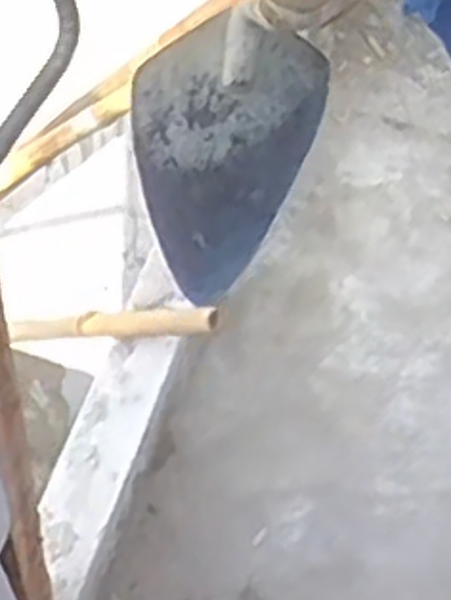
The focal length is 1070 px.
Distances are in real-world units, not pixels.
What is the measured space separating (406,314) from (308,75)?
146.2cm

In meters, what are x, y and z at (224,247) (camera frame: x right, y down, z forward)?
(-0.001, -0.021, 0.420)

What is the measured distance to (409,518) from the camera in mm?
1686

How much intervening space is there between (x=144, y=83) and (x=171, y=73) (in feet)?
0.03

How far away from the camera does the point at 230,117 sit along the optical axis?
0.39m

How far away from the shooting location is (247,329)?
1.88m

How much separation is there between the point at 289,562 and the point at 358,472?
0.19m

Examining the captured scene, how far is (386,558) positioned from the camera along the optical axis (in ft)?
5.42

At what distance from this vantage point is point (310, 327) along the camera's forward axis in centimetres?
186.0

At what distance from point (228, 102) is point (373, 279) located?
148.0cm

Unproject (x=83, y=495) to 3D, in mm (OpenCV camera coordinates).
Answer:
(-191, 258, 1449)

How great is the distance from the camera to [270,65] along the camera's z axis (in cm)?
37.5

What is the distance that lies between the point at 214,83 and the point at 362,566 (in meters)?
1.36

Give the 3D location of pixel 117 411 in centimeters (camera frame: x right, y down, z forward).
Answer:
(-14.9, 15.1, 148.0)

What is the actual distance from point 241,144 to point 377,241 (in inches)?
57.60

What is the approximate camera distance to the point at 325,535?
1.66 metres

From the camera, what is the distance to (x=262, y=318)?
1877 mm

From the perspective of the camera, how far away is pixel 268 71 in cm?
37.6
